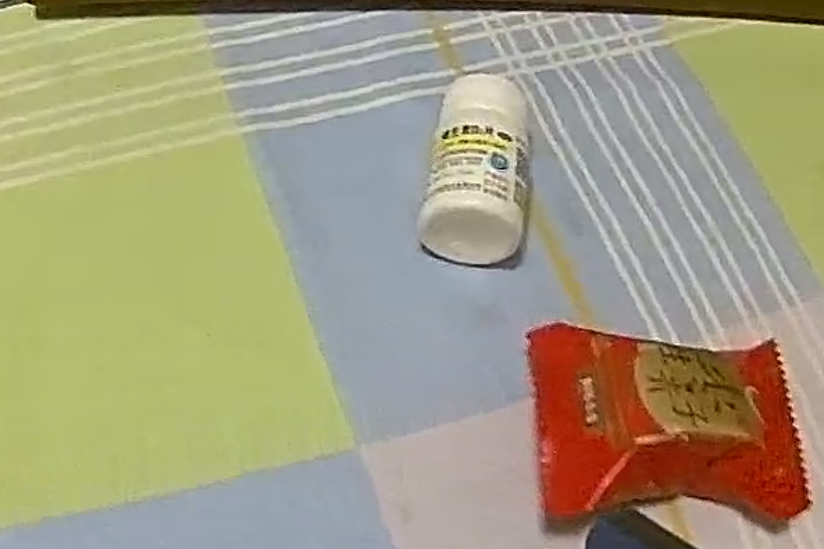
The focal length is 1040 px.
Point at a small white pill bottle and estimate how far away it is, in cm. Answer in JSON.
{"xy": [475, 181], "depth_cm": 26.0}
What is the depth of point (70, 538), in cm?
24.0
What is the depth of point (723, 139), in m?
0.300
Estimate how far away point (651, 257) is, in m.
0.279
